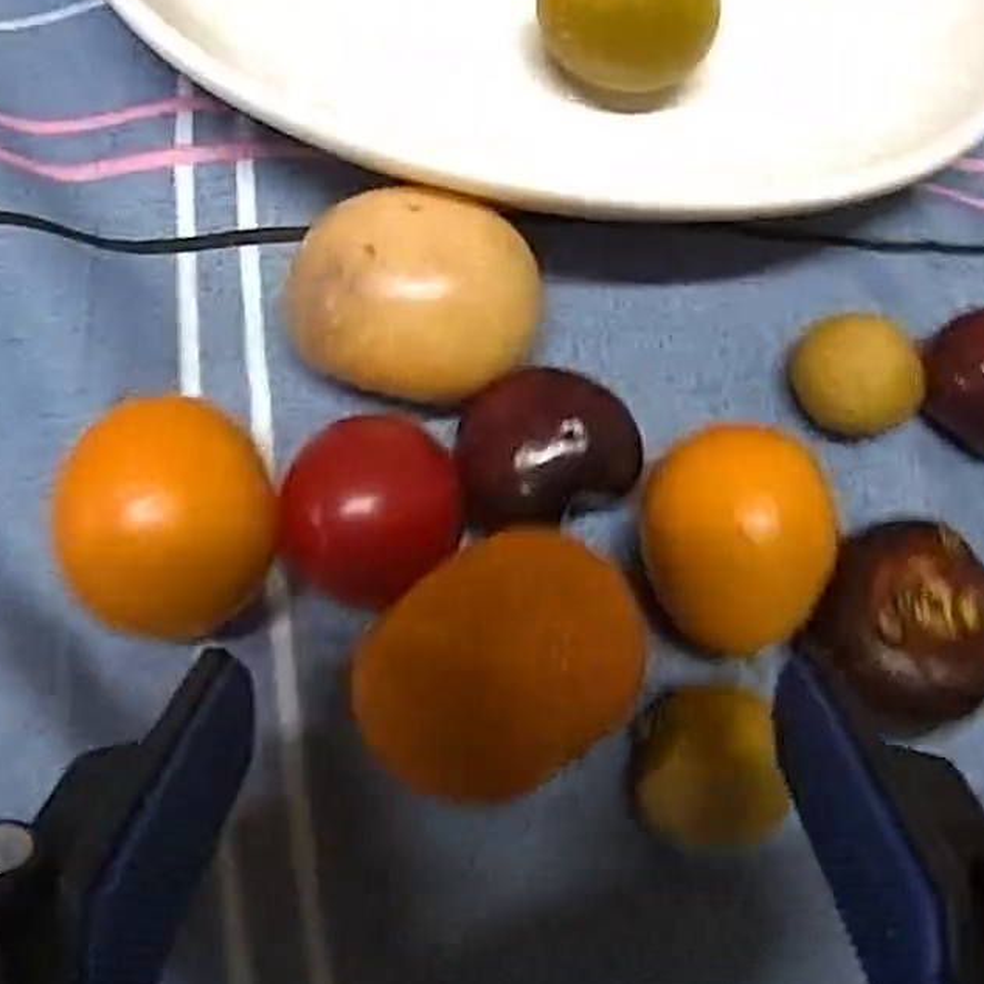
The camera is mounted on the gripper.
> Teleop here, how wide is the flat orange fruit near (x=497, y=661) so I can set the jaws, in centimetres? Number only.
4.4
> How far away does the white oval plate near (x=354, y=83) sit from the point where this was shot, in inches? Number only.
7.8
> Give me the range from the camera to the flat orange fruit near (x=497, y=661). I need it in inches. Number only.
4.9
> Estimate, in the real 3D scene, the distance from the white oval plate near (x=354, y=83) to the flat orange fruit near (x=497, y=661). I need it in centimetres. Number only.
13.2
